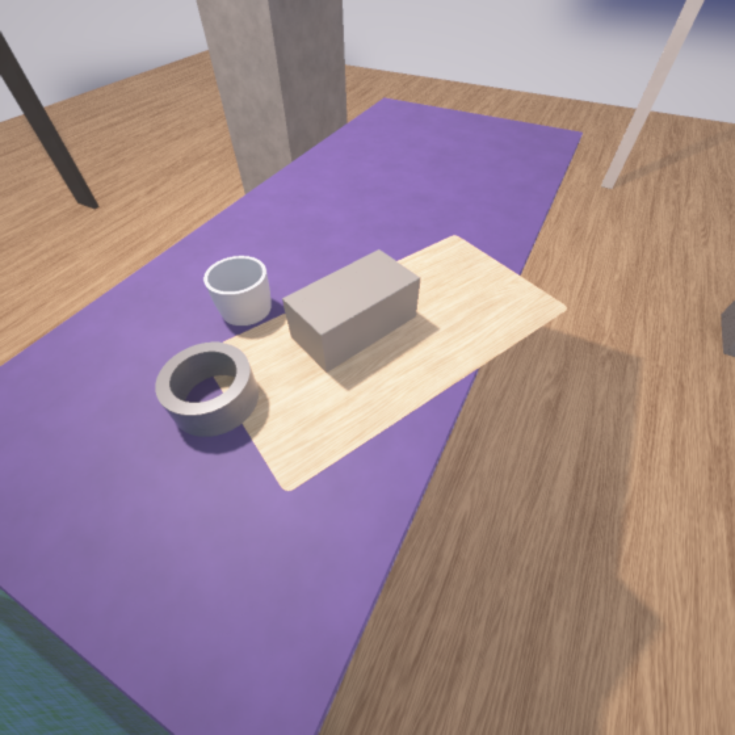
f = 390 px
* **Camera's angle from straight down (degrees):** 39°
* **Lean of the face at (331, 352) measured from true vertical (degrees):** 0°
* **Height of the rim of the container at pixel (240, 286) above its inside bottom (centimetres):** 5.6 centimetres
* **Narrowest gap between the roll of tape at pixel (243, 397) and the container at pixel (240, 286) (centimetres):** 7.3 centimetres
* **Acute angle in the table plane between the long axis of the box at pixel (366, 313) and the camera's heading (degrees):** 50°
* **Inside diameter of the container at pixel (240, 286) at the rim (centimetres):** 7.6 centimetres
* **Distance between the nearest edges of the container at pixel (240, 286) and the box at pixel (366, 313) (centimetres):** 5.5 centimetres
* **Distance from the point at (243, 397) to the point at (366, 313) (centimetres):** 18.0 centimetres
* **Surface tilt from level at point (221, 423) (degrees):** 90°
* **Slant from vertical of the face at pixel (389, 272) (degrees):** 90°
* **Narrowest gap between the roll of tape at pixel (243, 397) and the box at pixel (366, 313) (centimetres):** 7.7 centimetres
